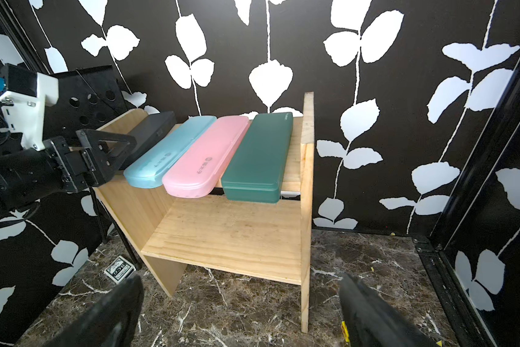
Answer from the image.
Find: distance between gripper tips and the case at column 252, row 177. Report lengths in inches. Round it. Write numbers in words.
six inches

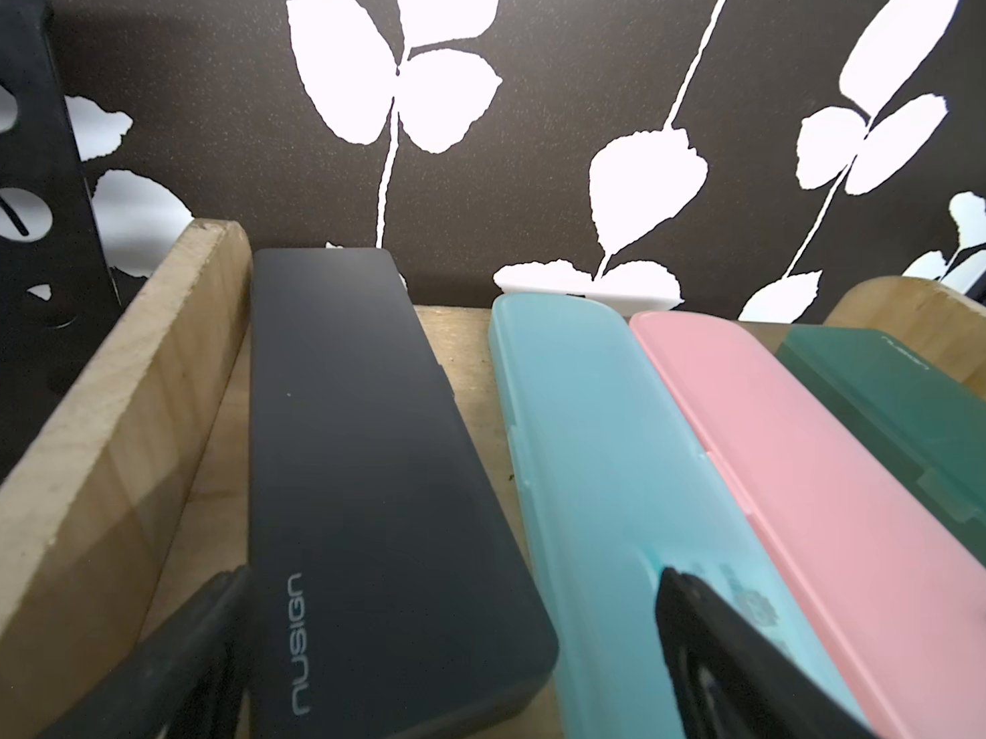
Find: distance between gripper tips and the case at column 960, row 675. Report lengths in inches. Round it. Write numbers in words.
five inches

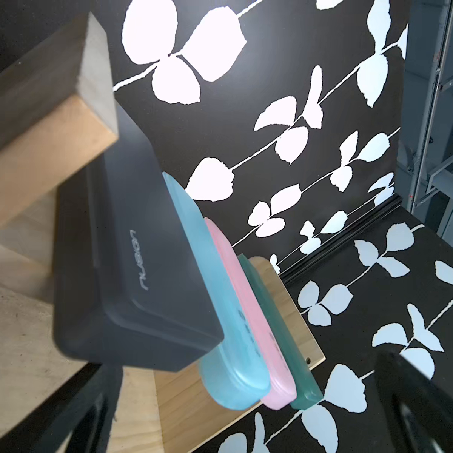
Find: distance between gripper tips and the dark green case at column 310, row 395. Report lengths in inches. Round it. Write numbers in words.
nine inches

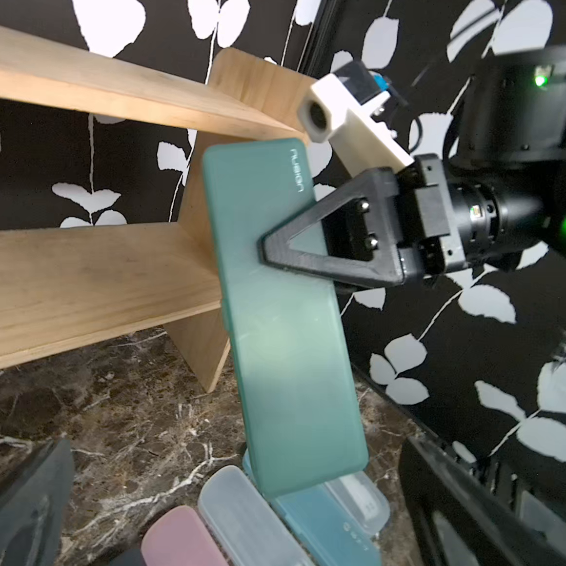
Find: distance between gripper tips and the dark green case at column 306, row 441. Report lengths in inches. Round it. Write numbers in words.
four inches

